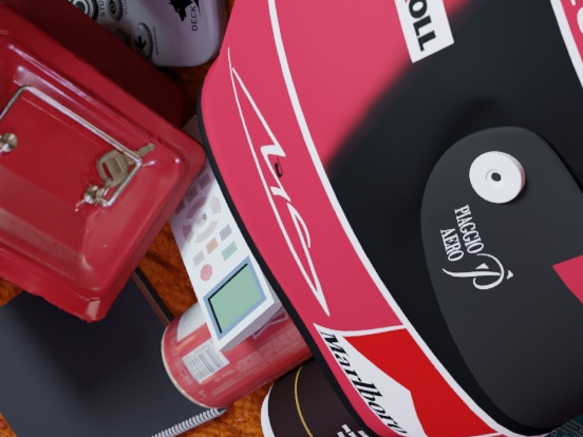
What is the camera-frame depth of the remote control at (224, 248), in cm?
56.7
